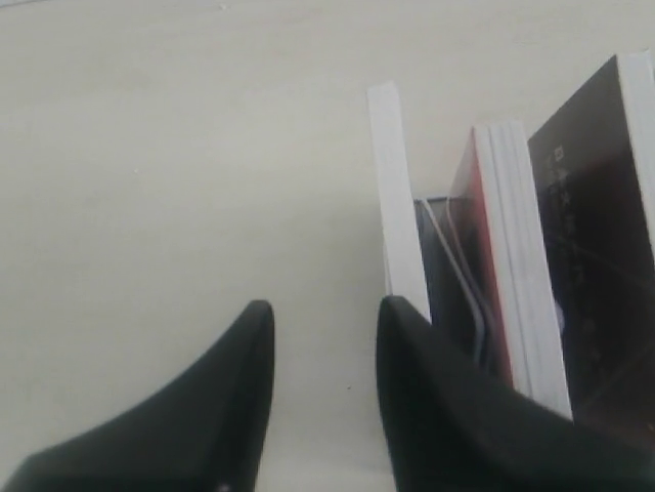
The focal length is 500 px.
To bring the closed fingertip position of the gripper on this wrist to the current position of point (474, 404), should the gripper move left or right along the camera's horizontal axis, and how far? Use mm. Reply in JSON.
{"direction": "right", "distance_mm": 20}

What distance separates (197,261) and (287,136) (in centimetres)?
12.5

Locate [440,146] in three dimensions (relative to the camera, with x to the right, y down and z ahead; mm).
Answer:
(91, -61, 398)

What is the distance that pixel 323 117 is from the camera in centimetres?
41.6

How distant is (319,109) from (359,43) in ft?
0.219

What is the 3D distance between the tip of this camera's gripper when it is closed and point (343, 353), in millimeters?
261

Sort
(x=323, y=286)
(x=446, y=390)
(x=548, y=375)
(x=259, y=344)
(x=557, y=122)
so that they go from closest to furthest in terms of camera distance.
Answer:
(x=446, y=390) → (x=259, y=344) → (x=548, y=375) → (x=557, y=122) → (x=323, y=286)

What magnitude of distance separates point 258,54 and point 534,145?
26.6 cm

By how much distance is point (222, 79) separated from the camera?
1.429 ft

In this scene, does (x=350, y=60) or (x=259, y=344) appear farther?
(x=350, y=60)

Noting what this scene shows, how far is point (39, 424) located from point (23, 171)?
0.209m

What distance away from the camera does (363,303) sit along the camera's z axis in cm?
37.8

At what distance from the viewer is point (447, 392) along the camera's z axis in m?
0.077

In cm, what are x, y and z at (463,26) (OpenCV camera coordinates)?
(11.3, -16.2, 41.9)

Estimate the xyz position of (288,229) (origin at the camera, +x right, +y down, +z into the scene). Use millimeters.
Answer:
(-30, 5, 398)

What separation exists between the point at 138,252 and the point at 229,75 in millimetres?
168

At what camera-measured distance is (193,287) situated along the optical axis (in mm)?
397

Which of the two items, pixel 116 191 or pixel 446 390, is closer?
pixel 446 390

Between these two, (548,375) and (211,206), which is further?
(211,206)

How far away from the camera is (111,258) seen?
41.1 cm

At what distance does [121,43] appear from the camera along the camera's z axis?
0.456 meters

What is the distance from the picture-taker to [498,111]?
0.399m

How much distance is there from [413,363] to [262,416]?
3.7 cm

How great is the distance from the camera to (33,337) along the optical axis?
1.327 ft

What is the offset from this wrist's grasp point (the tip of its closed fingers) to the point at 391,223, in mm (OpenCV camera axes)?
(22, -32, 62)

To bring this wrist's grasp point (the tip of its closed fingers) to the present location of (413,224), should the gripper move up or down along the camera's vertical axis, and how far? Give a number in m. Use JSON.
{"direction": "up", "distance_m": 0.031}

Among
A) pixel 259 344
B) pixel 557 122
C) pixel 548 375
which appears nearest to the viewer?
pixel 259 344
